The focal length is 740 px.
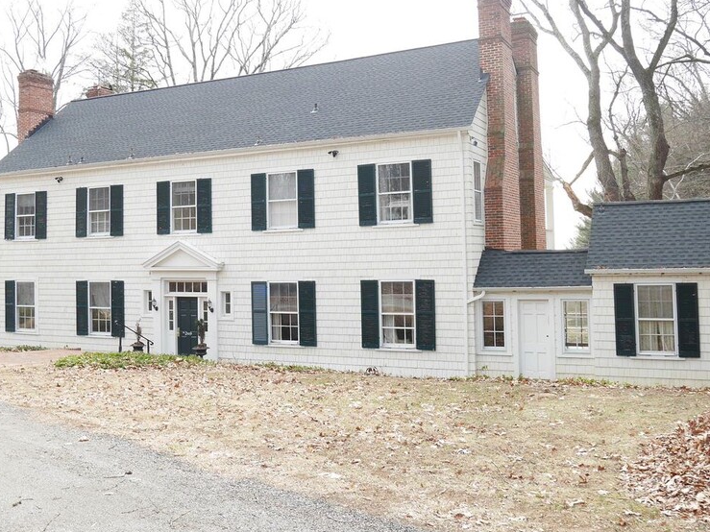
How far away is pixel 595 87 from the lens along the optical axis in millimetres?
22828

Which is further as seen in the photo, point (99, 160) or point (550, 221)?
point (550, 221)

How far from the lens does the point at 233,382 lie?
52.0 feet

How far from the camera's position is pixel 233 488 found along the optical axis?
815cm

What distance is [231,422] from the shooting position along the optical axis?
11.7 m

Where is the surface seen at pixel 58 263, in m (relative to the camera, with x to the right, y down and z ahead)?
(-9.40, -0.07, 22.99)

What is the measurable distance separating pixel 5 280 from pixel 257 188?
10.2 meters

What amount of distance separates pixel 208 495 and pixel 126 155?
640 inches

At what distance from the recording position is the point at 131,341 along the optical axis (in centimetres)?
2176

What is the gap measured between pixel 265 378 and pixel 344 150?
6.22m

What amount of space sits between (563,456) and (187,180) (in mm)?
14387

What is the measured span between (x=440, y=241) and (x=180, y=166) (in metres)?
8.11

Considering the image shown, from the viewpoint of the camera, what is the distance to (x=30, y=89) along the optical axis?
26035 mm

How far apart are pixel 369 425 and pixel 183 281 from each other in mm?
11211

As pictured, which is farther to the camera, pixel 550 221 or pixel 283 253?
pixel 550 221

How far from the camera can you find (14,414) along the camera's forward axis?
12.3 metres

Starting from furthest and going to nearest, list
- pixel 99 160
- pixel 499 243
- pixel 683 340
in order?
pixel 99 160 > pixel 499 243 > pixel 683 340

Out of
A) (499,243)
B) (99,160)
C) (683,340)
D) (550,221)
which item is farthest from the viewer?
(550,221)

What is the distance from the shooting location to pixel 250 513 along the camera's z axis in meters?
7.31

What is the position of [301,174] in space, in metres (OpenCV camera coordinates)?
(-1.44, -2.44, 19.49)

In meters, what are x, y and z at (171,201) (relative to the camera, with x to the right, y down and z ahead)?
(-5.35, -1.89, 21.24)

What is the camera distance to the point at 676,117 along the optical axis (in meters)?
28.8
